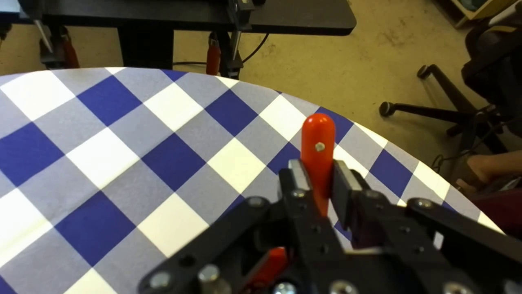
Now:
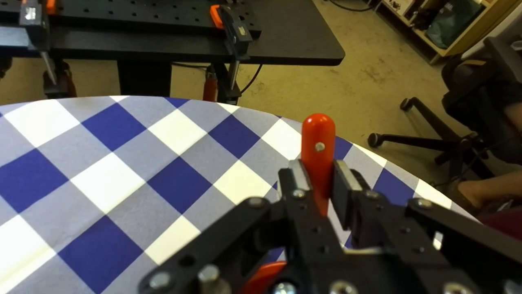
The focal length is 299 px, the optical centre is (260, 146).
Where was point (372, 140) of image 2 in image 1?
[384, 109]
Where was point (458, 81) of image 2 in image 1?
[481, 50]
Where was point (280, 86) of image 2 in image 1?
[292, 48]
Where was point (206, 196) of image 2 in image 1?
[199, 174]
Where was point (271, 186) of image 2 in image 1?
[266, 165]
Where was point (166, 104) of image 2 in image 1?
[163, 77]
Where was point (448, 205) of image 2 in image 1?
[446, 189]
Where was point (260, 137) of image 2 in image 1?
[258, 114]
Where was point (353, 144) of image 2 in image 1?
[354, 123]
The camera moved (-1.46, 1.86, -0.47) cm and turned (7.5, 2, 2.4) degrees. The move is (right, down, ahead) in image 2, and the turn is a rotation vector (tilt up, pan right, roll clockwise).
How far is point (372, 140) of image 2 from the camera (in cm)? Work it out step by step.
Match in image 1: (384, 109)
Lens distortion: small
With the camera's turn undone = (384, 109) rotated by (-7.5, -2, -2.4) degrees = (370, 144)
Shift in y = 144 − 140 = 4 px, too small to triangulate
Depth by eye ≈ 153.9 cm
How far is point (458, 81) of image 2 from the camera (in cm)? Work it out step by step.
Match in image 1: (481, 50)
Lens distortion: small
With the camera's turn undone = (481, 50) rotated by (-7.5, -2, -2.4) degrees = (455, 85)
Shift in y = 85 − 81 = 4 px, too small to triangulate
Depth by eye ≈ 142.0 cm
